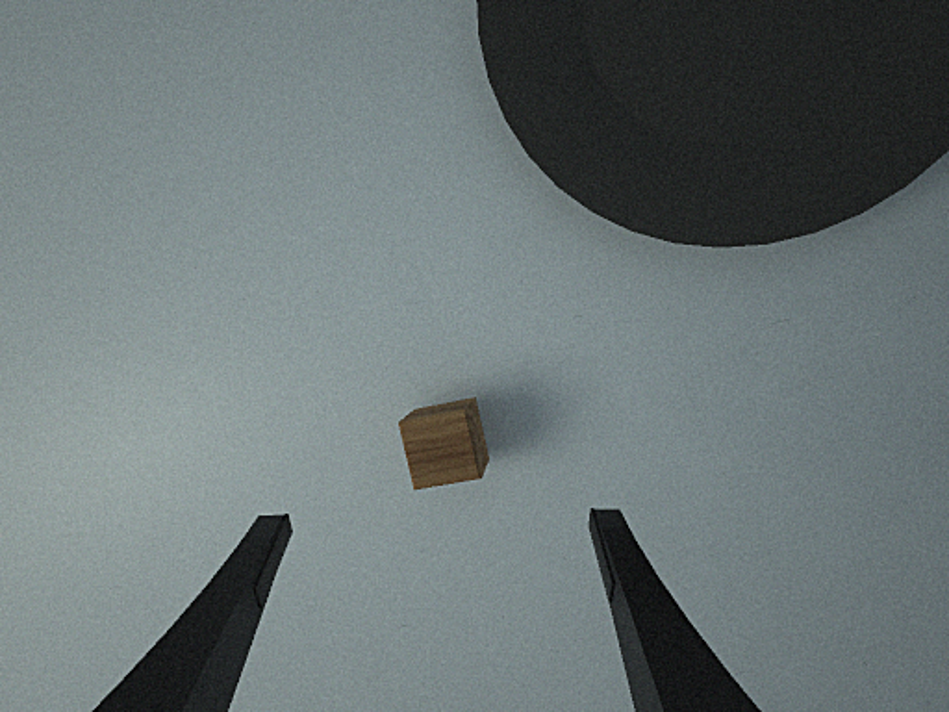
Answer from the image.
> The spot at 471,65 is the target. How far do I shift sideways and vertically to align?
Right: 9 millimeters, up: 105 millimeters.
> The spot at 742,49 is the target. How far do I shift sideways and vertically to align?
Right: 117 millimeters, up: 111 millimeters.
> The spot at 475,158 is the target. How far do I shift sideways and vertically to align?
Right: 10 millimeters, up: 69 millimeters.
